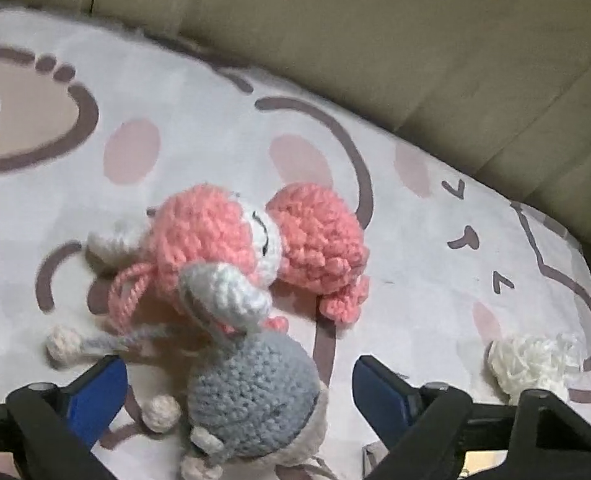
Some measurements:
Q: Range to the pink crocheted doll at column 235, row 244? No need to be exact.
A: Judging by eye, the pink crocheted doll at column 235, row 244 is 167 millimetres from the camera.
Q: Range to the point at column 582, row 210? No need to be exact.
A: Judging by eye, the point at column 582, row 210 is 428 millimetres from the camera.
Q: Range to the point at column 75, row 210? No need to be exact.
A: Judging by eye, the point at column 75, row 210 is 204 millimetres from the camera.
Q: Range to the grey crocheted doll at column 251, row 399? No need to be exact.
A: Judging by eye, the grey crocheted doll at column 251, row 399 is 148 millimetres from the camera.
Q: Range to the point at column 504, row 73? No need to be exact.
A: Judging by eye, the point at column 504, row 73 is 313 millimetres from the camera.
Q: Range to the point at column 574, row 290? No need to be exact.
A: Judging by eye, the point at column 574, row 290 is 397 millimetres from the camera.
